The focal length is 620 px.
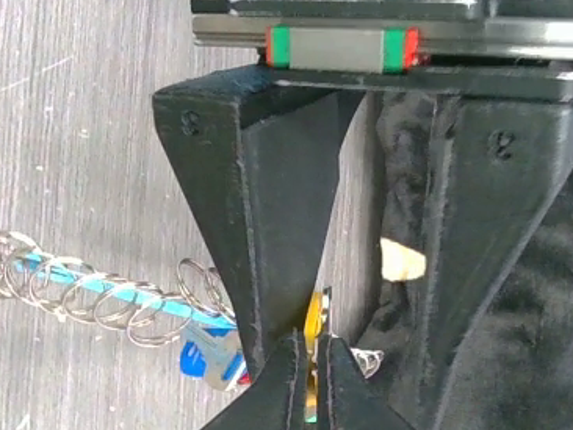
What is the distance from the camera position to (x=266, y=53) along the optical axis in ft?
0.424

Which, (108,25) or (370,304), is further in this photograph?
(370,304)

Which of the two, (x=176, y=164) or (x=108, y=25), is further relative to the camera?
(x=108, y=25)

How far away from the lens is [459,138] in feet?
0.381

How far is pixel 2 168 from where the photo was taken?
0.349 m

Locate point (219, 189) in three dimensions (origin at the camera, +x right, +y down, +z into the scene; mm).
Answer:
(-15, -5, 140)

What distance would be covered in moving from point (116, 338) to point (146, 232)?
0.225 ft

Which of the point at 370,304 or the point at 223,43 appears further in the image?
the point at 370,304

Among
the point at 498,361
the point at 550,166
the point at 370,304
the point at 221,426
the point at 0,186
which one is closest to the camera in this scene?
the point at 221,426

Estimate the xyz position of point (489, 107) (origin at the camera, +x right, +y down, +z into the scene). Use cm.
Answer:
(3.7, -2.0, 11.2)

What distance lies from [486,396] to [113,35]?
1.045 ft

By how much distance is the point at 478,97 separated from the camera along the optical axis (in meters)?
0.114

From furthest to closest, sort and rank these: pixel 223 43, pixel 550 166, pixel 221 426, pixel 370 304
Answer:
1. pixel 370 304
2. pixel 223 43
3. pixel 550 166
4. pixel 221 426

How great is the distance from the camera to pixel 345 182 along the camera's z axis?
0.488 metres

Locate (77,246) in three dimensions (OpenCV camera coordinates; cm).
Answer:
(-12.3, 1.9, 36.9)

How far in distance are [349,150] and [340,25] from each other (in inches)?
14.75

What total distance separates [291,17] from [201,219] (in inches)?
1.95

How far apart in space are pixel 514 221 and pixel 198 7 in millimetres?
80

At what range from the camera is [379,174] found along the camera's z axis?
50.7 centimetres

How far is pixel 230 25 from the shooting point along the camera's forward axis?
132 mm

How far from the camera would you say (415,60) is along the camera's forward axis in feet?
0.389

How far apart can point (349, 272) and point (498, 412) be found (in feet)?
0.547

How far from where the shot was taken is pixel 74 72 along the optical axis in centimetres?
37.6
